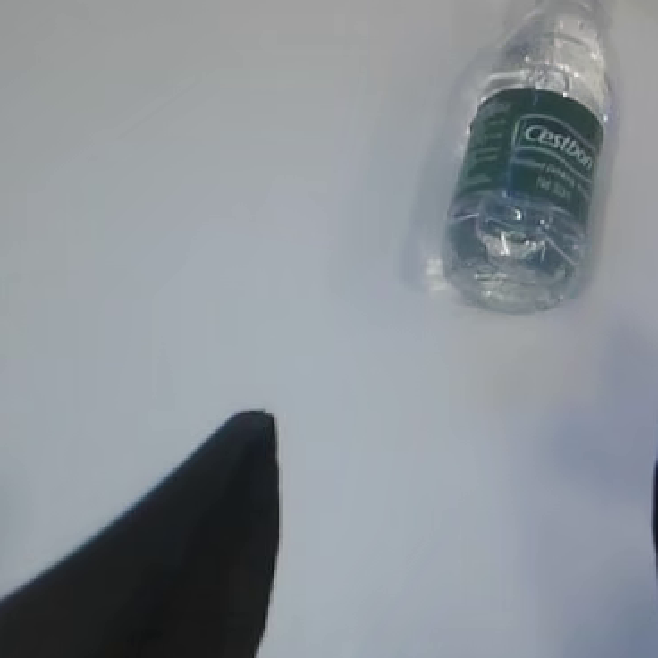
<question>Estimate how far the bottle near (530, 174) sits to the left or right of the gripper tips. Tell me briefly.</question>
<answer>Something like 3 cm right.</answer>
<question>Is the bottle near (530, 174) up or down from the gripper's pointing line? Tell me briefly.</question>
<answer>It's down.</answer>
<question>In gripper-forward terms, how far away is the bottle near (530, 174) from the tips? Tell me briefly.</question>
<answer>25 cm ahead.</answer>
